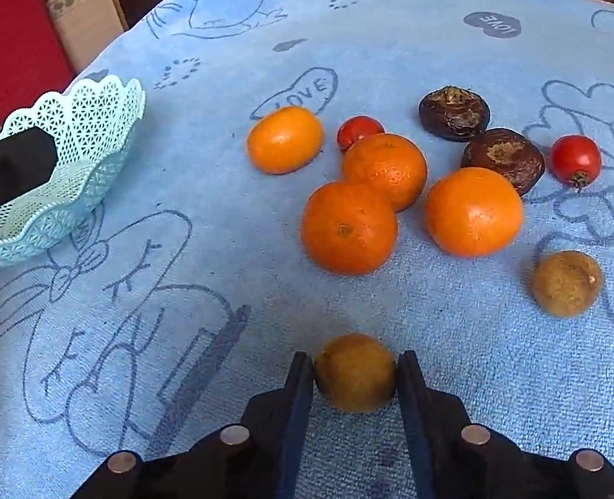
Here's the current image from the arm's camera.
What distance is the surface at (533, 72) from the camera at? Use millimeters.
234 mm.
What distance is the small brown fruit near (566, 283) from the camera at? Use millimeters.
110 mm.
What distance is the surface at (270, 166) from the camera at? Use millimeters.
206 mm.
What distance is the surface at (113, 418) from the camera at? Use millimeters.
136 mm.
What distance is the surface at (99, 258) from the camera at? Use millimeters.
207 mm.
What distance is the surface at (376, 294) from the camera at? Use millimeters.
151 mm.
